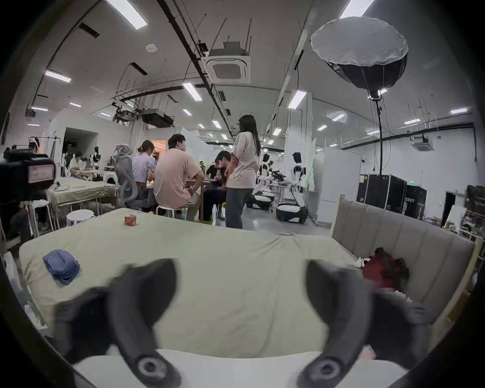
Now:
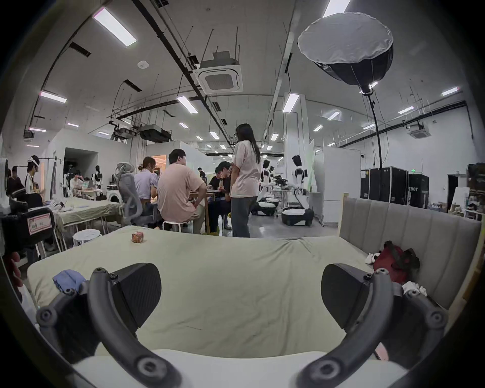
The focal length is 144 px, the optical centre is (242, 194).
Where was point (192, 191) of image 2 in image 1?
[189, 177]
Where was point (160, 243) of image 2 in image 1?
[153, 228]
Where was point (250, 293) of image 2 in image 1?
[238, 284]
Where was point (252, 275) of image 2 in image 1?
[241, 267]
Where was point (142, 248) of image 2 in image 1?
[134, 231]
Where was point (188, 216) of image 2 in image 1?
[183, 203]
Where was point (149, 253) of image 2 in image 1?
[141, 237]
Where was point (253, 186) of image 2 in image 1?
[250, 178]
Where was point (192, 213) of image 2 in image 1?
[187, 200]
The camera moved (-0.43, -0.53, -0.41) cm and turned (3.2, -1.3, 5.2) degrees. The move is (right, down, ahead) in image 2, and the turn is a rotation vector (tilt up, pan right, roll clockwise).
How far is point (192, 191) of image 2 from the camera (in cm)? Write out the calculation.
Match in image 1: (189, 177)
Lens distortion: small
Corrected for the turn = (189, 177) rotated by (-3.2, 1.3, -5.2) degrees = (192, 190)
Shift in y = 190 - 191 = -1 px, too small to triangulate
Estimated depth: about 153.2 cm
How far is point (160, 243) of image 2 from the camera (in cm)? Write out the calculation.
Match in image 1: (153, 228)
Lens distortion: too large to triangulate
Estimated depth: about 89.3 cm
